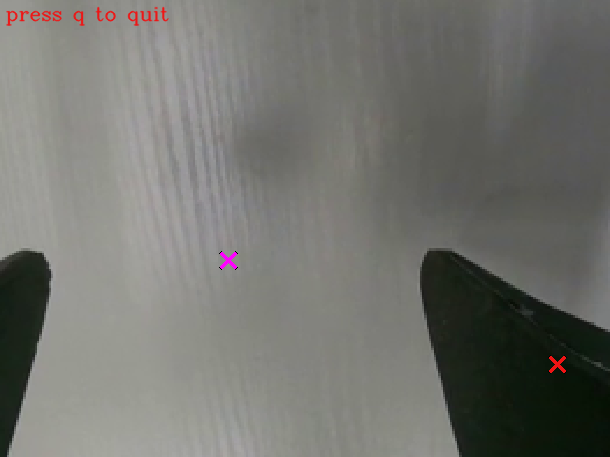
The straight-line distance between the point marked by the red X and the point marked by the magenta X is 10.7 centimetres.
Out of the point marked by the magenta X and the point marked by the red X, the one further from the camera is the point marked by the magenta X.
